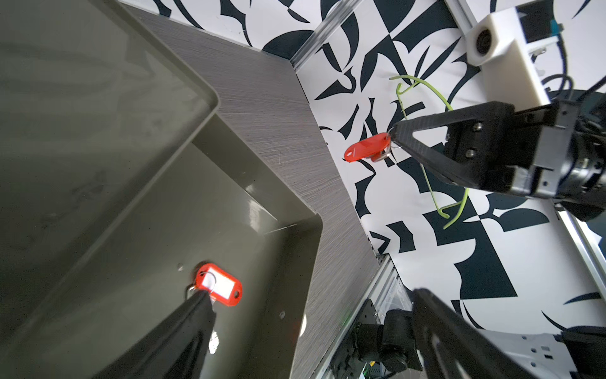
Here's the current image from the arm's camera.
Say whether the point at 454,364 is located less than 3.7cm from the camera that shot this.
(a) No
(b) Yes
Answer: (a)
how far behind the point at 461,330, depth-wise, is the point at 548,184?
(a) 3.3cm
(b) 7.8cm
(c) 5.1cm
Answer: (b)
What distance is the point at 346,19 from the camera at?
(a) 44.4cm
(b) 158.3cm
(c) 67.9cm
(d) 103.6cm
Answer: (c)
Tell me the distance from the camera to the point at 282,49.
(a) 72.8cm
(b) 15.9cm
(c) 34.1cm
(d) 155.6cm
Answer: (a)
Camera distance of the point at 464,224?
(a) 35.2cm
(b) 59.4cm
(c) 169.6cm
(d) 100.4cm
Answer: (b)
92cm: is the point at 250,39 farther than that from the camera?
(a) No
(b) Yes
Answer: (a)
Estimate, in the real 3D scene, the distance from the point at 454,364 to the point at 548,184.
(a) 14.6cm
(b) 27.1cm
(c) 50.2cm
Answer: (a)
